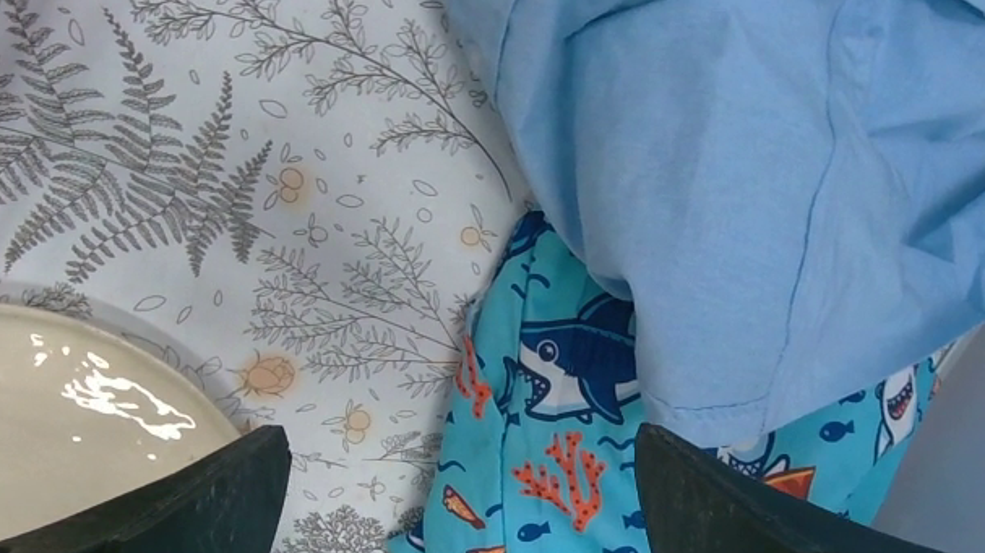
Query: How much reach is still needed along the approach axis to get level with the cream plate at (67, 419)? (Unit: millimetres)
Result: 65 millimeters
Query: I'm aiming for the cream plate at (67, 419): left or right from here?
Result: Left
